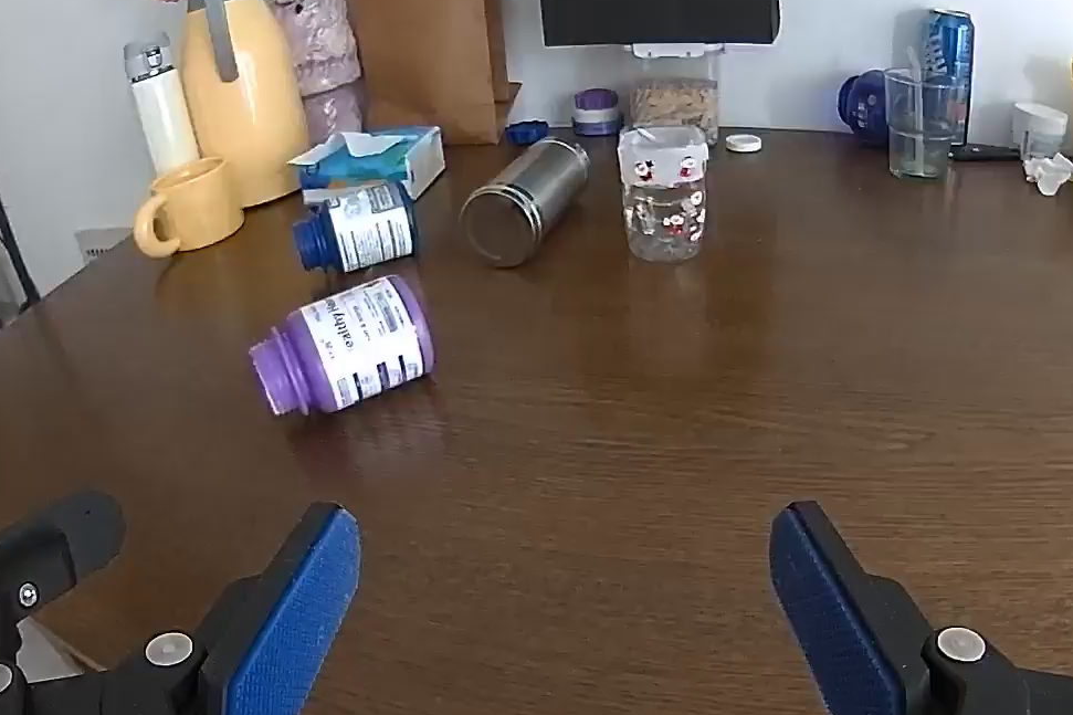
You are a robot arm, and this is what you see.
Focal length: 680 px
Suppose someone exchanges the positions of the yellow mug and the blue bottle at (364,228); where would the yellow mug sit relative to the blue bottle at (364,228) in the photo, left or right? Right.
Which of the yellow mug or the purple bottle at (345,347) has the larger y coordinate if y increases downward in the image? The purple bottle.
Which side of the blue bottle at (364,228), left or right, should a spoon go if it must sit between the blue bottle at (364,228) and the yellow mug in the picture? Left.
In top-left-origin pixel coordinates, would checking whether the y of the purple bottle at (345,347) exceeds the y of the yellow mug return true? Yes.
If someone denied that the purple bottle at (345,347) is farther from the camera than the yellow mug, would they be wrong or right? Right.
